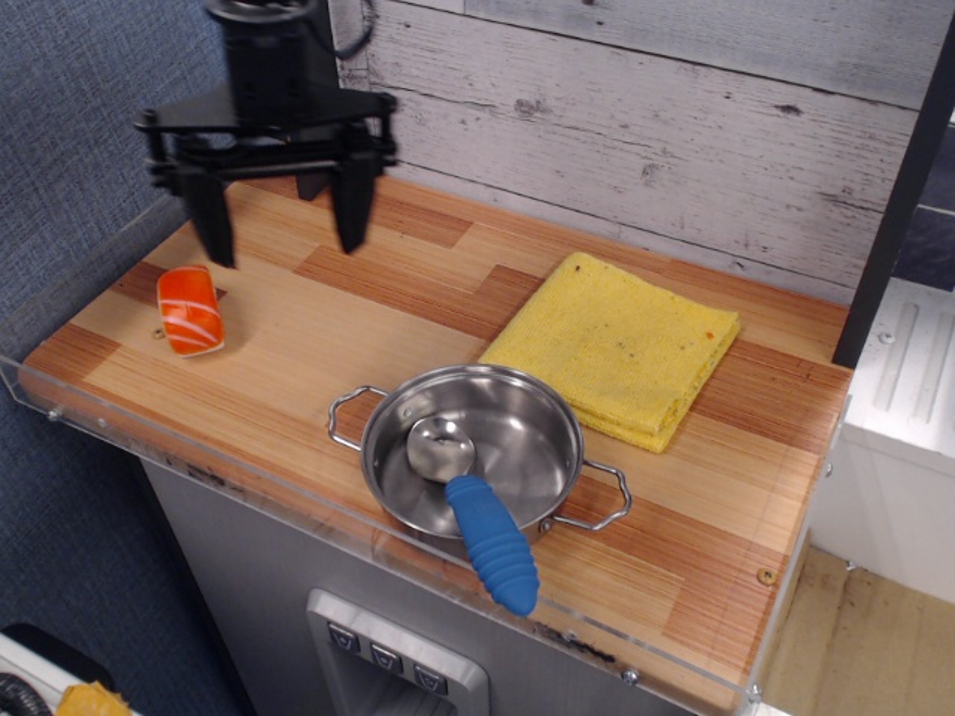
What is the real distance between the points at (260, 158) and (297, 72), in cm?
4.3
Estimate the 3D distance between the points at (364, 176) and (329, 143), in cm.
2.1
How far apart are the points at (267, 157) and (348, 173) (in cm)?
3.3
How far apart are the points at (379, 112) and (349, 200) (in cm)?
3.9
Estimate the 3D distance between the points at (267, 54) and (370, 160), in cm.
6.0
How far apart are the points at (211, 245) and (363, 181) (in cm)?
6.9
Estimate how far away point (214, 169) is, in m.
0.360
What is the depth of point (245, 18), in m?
0.316
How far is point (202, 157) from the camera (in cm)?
35.9
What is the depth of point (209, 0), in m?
0.325
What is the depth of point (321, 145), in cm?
37.8
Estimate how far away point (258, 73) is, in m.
0.338
